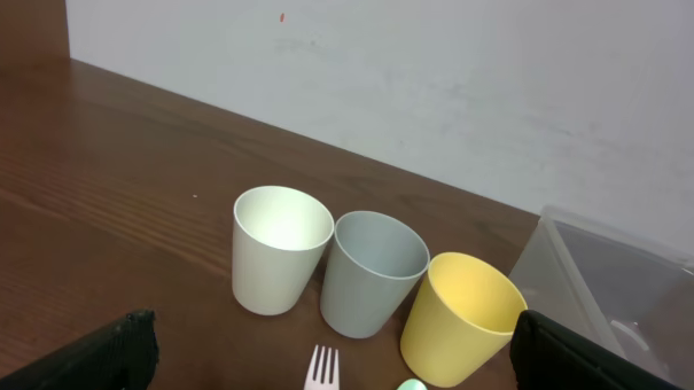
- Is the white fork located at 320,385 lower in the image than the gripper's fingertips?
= yes
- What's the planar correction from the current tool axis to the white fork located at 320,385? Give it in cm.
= left: 0.5, down: 16.0
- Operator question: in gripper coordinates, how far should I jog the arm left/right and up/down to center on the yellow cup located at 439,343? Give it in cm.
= right: 7.8, down: 13.3
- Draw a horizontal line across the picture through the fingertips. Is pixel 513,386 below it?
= yes
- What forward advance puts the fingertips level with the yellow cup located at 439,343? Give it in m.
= 0.118
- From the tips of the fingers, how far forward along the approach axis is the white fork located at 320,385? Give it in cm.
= 10.5
